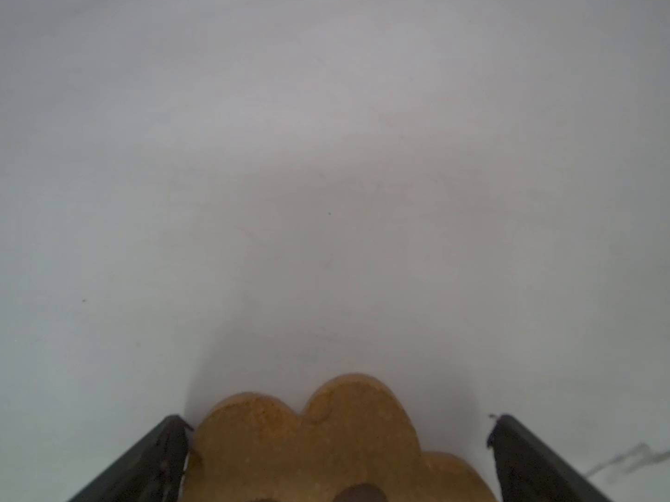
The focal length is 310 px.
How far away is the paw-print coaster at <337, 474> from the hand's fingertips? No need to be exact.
1 centimeter

